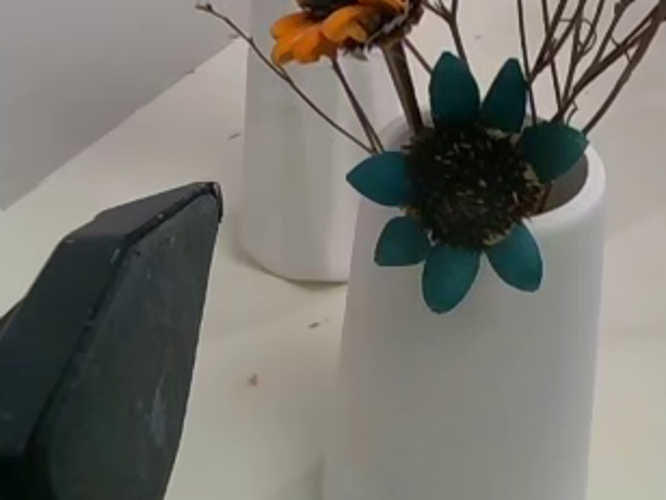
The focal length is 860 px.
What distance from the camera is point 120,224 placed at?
3.41 inches

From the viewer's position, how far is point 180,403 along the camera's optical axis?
92 millimetres

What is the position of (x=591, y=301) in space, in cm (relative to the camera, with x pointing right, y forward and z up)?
(6.2, 20.2, -1.3)

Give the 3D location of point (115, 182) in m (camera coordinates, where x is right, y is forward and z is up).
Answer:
(-0.101, 0.410, 0.032)

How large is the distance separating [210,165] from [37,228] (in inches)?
3.26

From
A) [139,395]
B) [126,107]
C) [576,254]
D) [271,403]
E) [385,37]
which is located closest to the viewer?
[139,395]

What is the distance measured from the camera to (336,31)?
137 millimetres

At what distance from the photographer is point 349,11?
13.9 centimetres

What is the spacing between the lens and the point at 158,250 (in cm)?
8.5

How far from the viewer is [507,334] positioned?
19.3 cm

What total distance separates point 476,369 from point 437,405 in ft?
0.047

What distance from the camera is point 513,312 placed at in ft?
0.623

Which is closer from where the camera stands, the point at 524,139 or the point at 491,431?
the point at 524,139

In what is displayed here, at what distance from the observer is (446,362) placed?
0.653 ft

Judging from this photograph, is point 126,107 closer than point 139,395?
No

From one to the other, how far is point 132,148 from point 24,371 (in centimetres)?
37.8

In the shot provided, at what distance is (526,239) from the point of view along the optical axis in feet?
0.566

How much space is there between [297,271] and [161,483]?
262mm

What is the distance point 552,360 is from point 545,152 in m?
0.059

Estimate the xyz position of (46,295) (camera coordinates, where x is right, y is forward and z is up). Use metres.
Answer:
(-0.024, 0.074, -0.004)

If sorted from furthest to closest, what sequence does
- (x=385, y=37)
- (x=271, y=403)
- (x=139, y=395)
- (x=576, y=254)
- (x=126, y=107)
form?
(x=126, y=107), (x=271, y=403), (x=576, y=254), (x=385, y=37), (x=139, y=395)

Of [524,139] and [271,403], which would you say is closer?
[524,139]

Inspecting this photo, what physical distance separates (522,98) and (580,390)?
0.089 m
